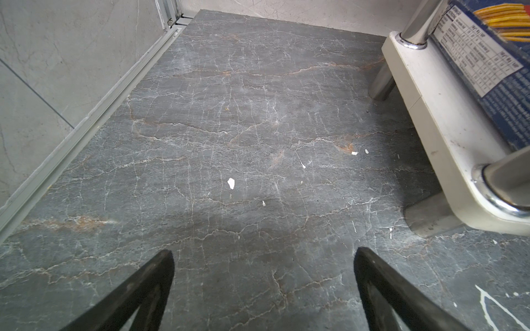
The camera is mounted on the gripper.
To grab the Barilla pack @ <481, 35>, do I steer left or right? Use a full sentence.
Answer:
With respect to the fingers, the Barilla pack @ <481, 35> is located on the right.
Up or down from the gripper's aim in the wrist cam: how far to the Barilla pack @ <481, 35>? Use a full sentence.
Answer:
The end-effector-frame vertical offset from the gripper line to the Barilla pack @ <481, 35> comes out to 103 millimeters up.
